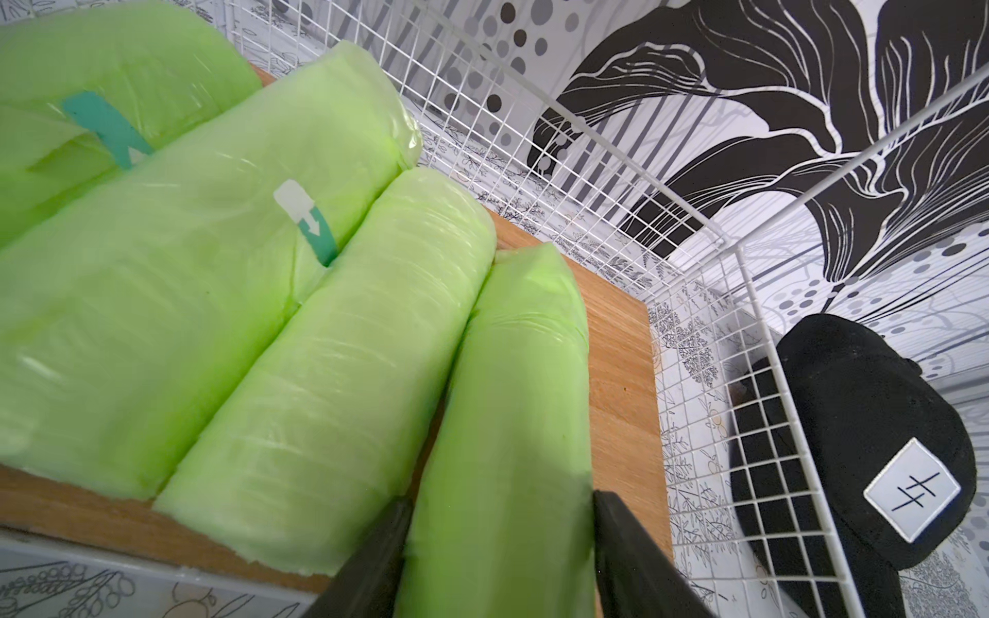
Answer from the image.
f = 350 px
(1) If the gripper slid straight sideways into the outer green roll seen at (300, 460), which side of the outer green roll, as the camera sees it, would take the hit, left or right?
1) left
2) right
Solution: 2
(2) If the image were wrongly displayed as its mirror image, which way would one look from the outer green roll to find the black cap seen at (887, 436), left or right?
1) left
2) right
Solution: 1
(3) A time-of-flight sensor at the camera times light round trips. Which gives the longer round trip: the black cap seen at (887, 436) or the outer green roll?
1) the outer green roll
2) the black cap
Solution: 2
